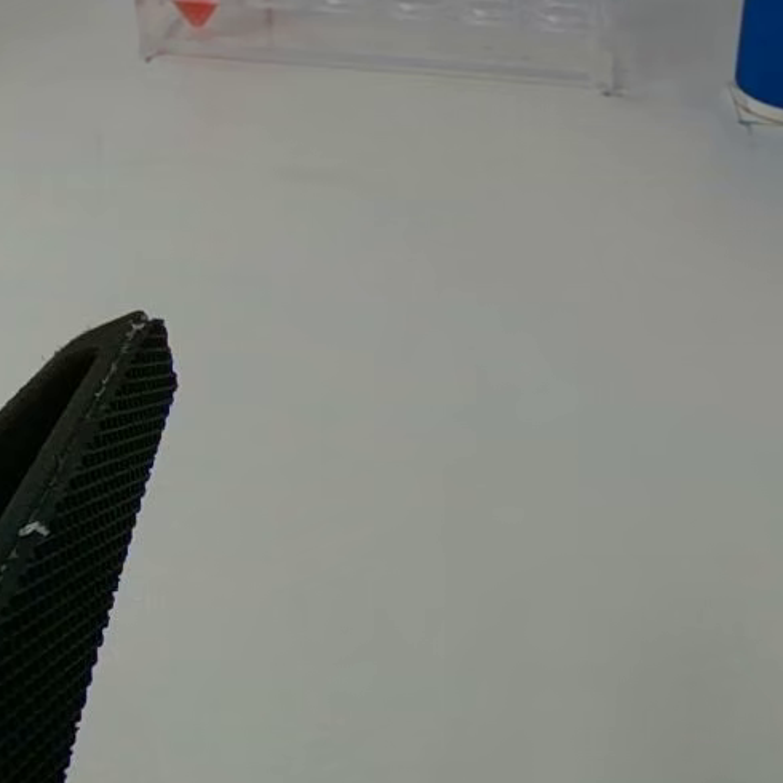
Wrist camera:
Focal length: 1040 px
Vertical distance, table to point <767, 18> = 4.9 cm
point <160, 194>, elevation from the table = 0.0 cm
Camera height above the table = 21.3 cm
